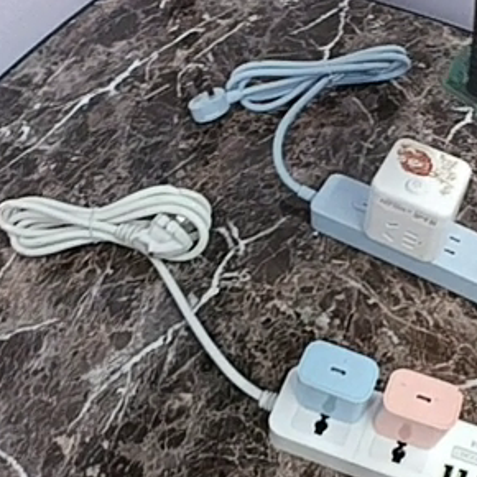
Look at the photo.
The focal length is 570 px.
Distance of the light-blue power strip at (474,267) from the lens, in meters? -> Maybe 0.393 meters.
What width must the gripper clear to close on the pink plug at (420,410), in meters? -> Maybe 0.042 meters.
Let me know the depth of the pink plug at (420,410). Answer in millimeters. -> Approximately 297 millimeters.
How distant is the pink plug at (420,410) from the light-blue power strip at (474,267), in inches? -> They're about 5.6 inches apart.
